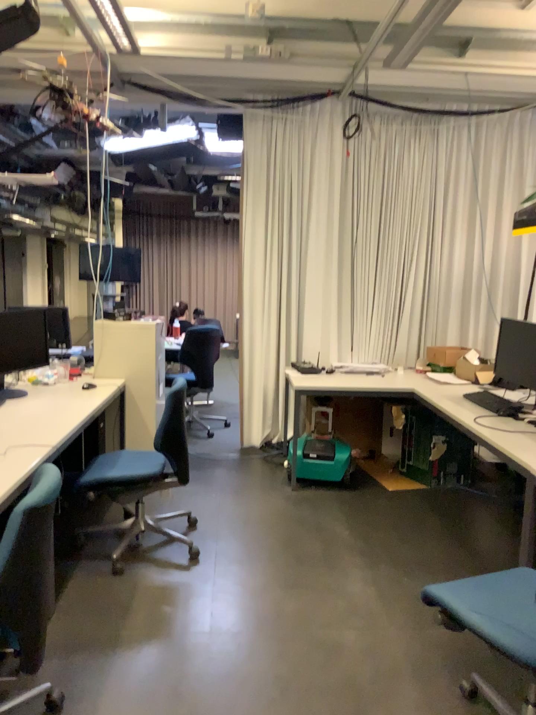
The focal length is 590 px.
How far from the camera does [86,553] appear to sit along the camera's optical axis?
3006 millimetres

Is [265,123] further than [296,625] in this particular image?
Yes

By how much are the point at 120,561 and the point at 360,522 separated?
1.43 meters

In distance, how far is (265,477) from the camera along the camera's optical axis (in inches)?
170

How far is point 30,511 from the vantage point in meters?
1.62

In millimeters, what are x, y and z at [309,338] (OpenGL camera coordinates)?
(340, 145, -4930)

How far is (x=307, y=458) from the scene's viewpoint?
418 centimetres

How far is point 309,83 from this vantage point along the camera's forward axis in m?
4.25

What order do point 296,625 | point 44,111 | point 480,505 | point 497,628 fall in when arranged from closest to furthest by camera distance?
point 497,628
point 296,625
point 44,111
point 480,505

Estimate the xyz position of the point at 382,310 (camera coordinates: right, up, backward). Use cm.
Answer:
(93, 37, -487)

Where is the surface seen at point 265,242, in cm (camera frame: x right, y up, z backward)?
(-3, 90, -475)

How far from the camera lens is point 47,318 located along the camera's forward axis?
3.60m

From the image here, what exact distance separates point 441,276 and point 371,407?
1.22 metres

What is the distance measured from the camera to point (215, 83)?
14.1ft

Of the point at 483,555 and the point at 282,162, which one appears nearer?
the point at 483,555

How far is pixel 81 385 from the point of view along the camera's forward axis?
3.73 meters

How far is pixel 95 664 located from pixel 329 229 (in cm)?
356

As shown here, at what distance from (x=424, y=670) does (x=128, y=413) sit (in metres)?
2.58

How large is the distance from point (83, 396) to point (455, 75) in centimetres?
324

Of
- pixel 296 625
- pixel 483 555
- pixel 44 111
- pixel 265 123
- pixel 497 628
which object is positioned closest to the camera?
pixel 497 628

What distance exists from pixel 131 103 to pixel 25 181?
1214mm

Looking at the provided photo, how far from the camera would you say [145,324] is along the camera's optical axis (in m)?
4.06

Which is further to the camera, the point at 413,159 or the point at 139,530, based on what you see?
the point at 413,159
